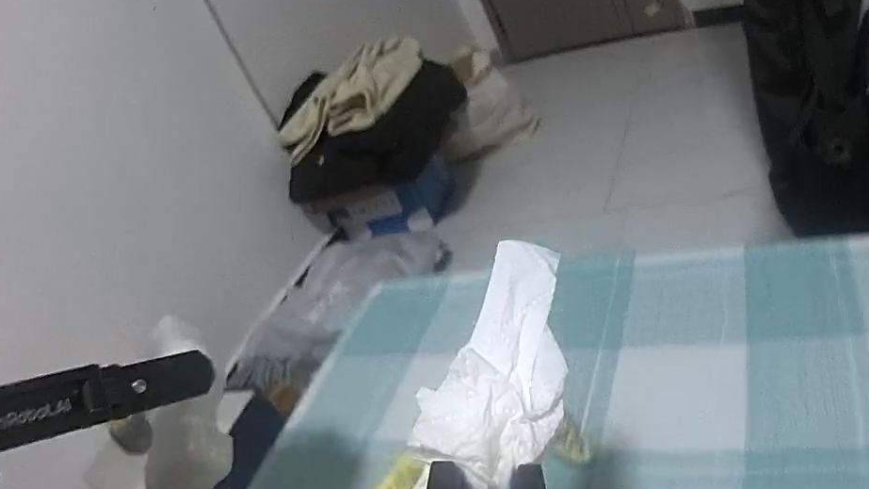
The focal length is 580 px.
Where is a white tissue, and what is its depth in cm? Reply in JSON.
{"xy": [490, 419], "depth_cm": 12.6}
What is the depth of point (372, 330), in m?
0.431
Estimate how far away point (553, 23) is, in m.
2.266
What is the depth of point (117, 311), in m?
0.943
